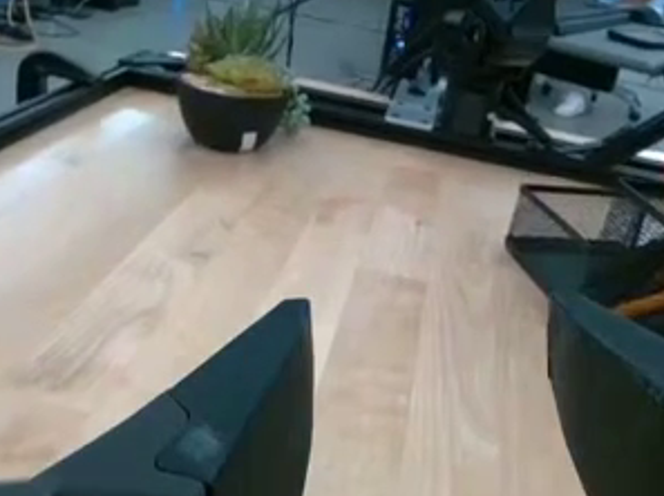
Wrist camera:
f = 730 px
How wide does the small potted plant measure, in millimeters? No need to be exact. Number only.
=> 93
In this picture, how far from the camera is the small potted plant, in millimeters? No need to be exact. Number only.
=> 617
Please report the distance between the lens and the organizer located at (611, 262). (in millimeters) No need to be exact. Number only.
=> 451
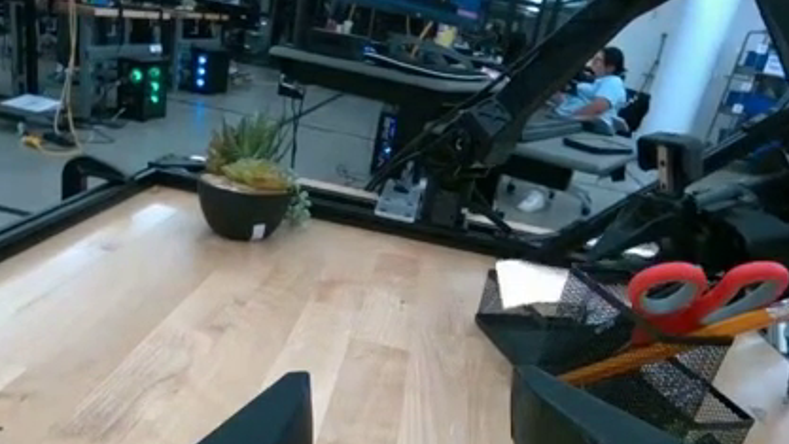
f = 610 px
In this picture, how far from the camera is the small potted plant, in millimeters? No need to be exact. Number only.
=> 614
